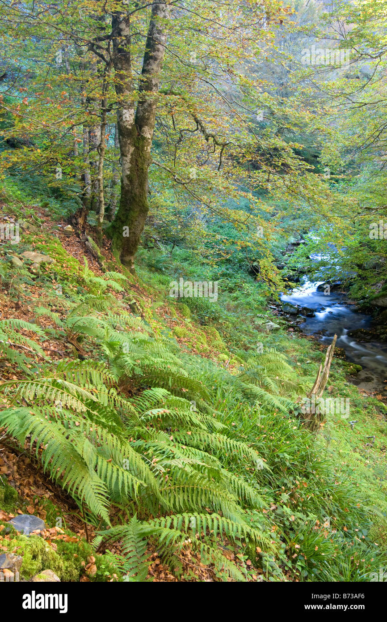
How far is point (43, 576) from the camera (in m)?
1.616
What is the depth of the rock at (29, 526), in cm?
186.1
